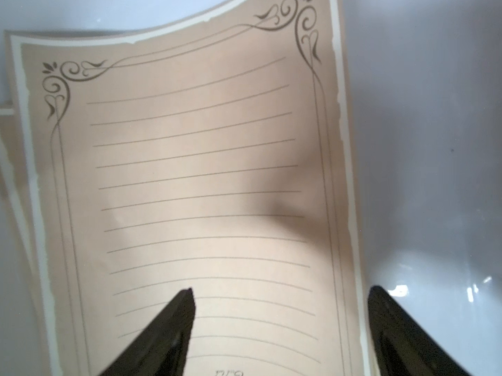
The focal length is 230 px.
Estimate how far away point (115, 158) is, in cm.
14.8
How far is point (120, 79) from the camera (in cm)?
14.2
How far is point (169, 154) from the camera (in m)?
0.140
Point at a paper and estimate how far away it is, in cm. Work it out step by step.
Location: (183, 145)
Opposite edges: (29, 194), (345, 168)
Apparent size = √((345 - 29)² + (194 - 168)²) = 317 px
Real size ≈ 18.3 cm
Depth = focal length · real size / apparent size = 230 · 18.3 / 317 = 13.3 cm
